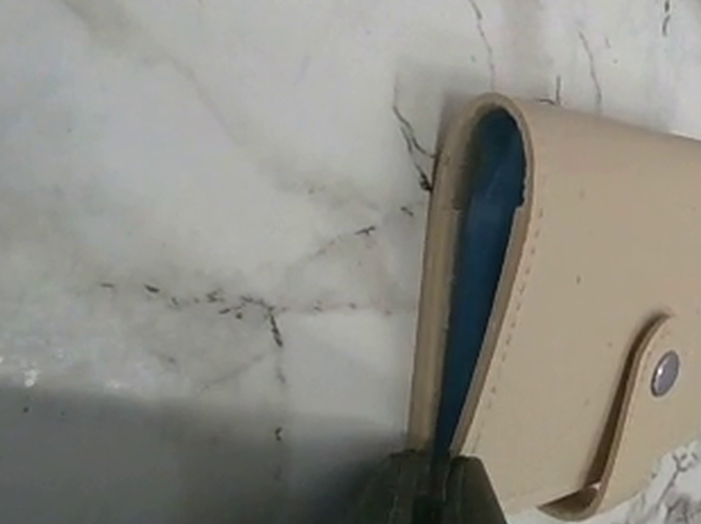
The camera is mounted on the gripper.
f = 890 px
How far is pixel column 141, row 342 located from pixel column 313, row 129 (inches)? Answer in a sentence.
Taking depth into account, pixel column 141, row 342 and pixel column 313, row 129 are 1.5 inches apart.
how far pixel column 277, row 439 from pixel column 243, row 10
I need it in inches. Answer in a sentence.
Measured point to point, pixel column 277, row 439 and pixel column 243, row 10 are 2.3 inches apart.
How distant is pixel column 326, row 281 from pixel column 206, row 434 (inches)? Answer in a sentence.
The estimated distance from pixel column 326, row 281 to pixel column 206, row 434 is 1.1 inches.
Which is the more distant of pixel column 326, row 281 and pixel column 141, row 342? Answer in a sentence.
For pixel column 326, row 281 versus pixel column 141, row 342, the deeper object is pixel column 326, row 281.
